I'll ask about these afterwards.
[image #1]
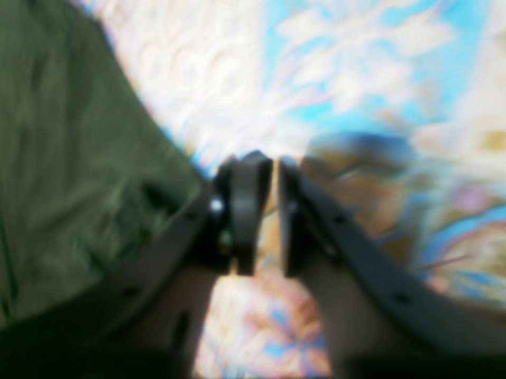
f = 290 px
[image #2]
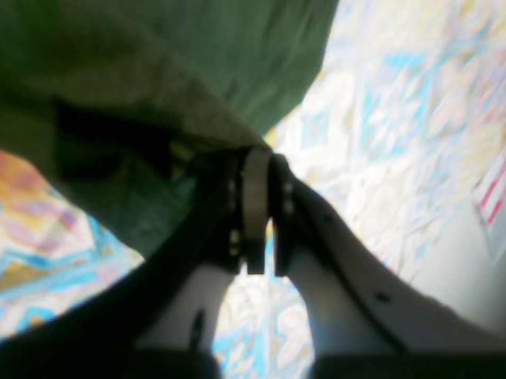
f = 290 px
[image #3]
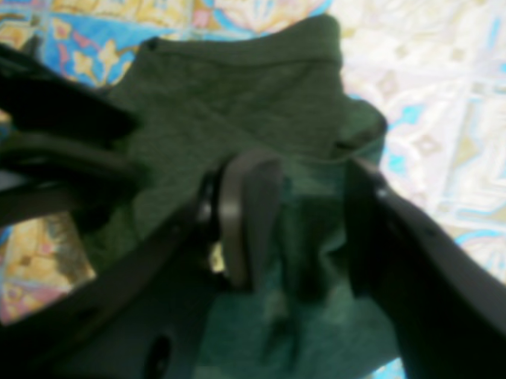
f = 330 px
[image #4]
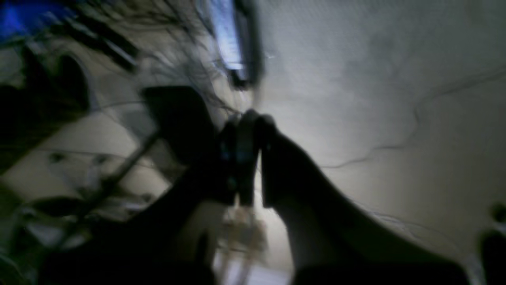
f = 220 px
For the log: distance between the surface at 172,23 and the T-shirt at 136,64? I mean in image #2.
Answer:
~32 mm
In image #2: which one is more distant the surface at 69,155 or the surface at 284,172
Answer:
The surface at 69,155
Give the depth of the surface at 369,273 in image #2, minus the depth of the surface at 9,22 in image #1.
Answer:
-189 mm
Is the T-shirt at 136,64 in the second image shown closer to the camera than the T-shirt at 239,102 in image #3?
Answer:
Yes
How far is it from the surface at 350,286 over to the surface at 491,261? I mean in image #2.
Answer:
~676 mm
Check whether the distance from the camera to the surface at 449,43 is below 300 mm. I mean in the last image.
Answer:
Yes
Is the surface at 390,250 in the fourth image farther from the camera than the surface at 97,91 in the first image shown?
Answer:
No
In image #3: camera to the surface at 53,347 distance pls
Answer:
~52 mm
